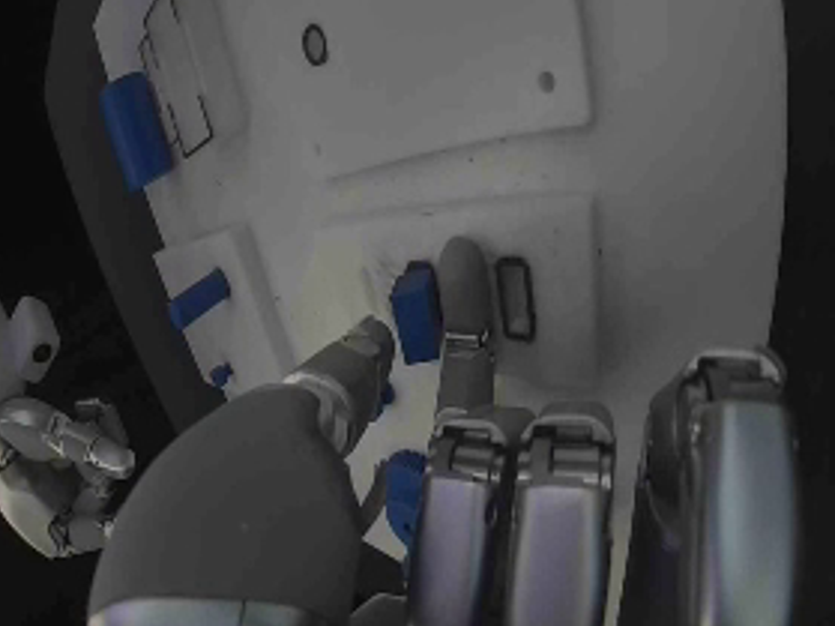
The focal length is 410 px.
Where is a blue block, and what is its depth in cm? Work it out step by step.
Location: (130, 109)
Opposite edges: (120, 80), (151, 180)
Apparent span = √((151 - 120)² + (180 - 80)²) = 105 px
Physical span ≈ 6.0 cm
Depth = focal length · physical span / apparent span = 410 · 6.0 / 105 = 23.4 cm
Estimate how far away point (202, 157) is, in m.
0.23
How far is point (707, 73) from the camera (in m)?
0.07
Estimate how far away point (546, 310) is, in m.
0.12
